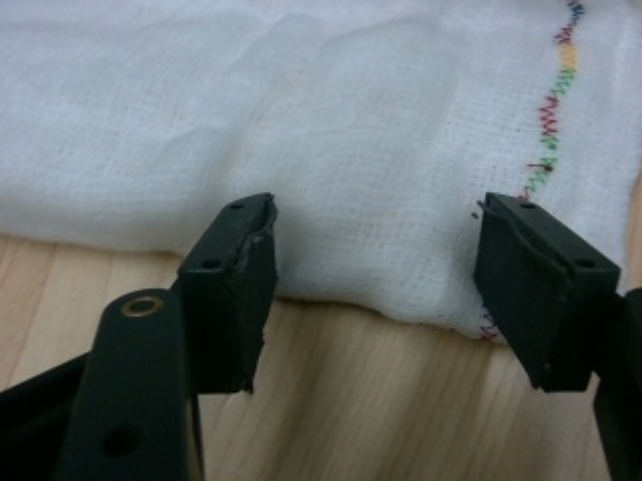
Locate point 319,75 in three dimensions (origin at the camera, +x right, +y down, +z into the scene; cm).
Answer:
(0.0, -4.3, 11.2)

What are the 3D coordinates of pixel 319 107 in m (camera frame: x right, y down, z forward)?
(0.000, -0.033, 0.107)

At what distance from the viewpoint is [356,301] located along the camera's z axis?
10.1cm

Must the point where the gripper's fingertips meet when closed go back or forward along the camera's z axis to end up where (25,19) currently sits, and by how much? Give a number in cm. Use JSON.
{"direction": "forward", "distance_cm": 2.2}

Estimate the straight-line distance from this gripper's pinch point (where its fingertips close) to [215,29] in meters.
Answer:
0.08

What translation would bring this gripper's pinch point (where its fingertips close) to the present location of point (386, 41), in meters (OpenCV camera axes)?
(0.001, -0.054, 0.002)

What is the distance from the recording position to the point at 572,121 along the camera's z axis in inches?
4.09

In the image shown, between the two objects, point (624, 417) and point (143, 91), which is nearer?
point (624, 417)

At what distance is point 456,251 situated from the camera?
0.09 meters

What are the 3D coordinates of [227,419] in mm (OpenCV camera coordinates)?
(-21, 40, 99)

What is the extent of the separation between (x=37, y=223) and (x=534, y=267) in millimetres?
119

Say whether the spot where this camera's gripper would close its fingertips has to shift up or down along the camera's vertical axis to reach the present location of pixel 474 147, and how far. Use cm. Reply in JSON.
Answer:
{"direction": "up", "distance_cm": 2.4}

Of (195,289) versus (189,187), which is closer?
(195,289)

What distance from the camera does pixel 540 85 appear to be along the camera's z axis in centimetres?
10.7

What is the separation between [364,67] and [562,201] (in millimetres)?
58

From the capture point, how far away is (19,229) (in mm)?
119

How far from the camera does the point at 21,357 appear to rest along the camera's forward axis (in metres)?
0.11

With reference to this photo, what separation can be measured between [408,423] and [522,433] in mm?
25

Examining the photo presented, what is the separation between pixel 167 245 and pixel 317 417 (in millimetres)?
53

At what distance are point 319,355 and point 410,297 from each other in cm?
2.6

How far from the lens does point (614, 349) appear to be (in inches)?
2.57

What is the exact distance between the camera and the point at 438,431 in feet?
0.31

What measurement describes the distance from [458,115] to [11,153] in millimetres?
110

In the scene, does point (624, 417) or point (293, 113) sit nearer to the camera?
point (624, 417)

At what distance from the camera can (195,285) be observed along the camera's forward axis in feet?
0.23
